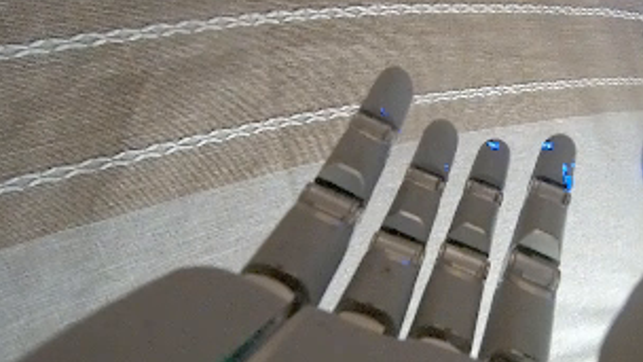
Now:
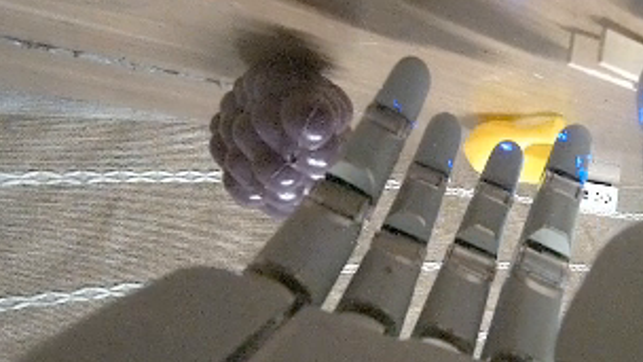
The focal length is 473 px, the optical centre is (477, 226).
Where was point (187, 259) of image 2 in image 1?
out of view
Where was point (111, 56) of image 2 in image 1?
out of view
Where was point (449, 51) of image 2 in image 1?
out of view
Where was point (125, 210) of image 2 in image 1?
out of view
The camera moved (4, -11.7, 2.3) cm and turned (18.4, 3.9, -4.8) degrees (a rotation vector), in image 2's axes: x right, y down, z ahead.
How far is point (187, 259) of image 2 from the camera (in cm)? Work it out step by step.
In image 1: out of view, so can't triangulate
Depth ~ 52.3 cm
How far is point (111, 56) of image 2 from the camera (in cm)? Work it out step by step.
In image 1: out of view, so can't triangulate
Depth ~ 25.0 cm
